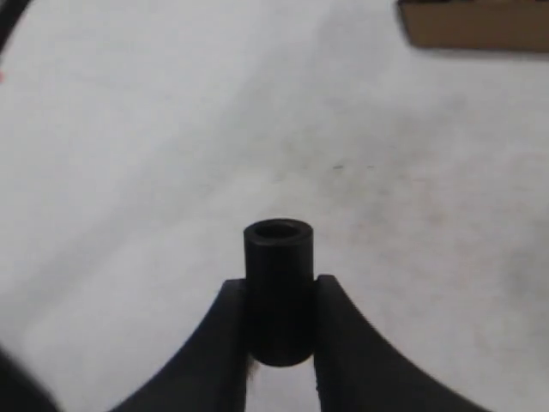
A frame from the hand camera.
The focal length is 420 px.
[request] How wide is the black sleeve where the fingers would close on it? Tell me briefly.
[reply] That'd be about 1.8 centimeters.
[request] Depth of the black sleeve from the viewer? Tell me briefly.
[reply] It's 10.3 centimeters away.
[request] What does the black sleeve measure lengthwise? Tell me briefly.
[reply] I'd put the black sleeve at 3.9 centimeters.
